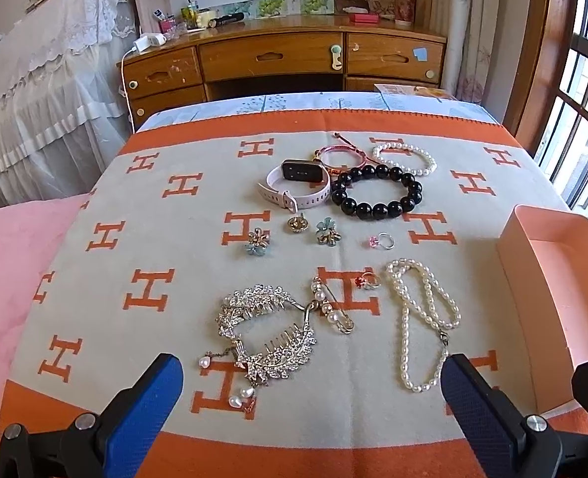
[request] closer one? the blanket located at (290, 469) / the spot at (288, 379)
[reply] blanket located at (290, 469)
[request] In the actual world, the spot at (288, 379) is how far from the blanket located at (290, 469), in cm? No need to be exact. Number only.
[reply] 6
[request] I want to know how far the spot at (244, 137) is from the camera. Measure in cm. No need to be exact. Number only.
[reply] 41
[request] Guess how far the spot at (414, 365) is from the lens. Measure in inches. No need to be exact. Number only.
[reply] 7
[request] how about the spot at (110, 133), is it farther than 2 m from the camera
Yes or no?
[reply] No
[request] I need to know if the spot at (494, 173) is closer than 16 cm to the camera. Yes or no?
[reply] No
